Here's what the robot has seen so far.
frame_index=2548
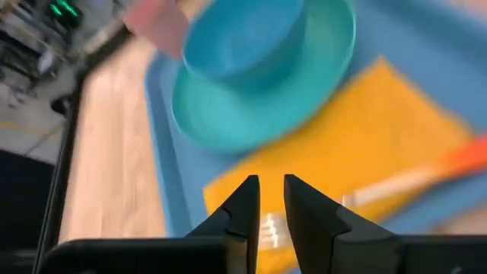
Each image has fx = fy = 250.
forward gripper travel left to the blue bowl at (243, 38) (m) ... 0.253
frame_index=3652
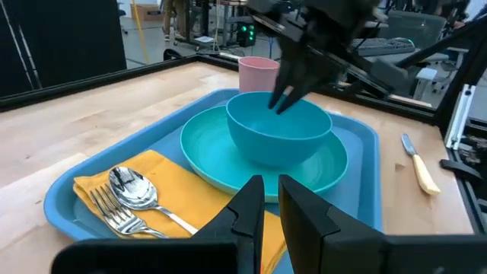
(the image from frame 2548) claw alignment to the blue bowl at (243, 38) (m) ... left 0.013; up 0.070
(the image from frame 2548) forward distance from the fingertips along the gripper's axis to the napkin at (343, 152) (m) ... 0.111
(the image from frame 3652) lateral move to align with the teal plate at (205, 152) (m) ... left 0.073
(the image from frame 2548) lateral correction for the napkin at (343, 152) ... right
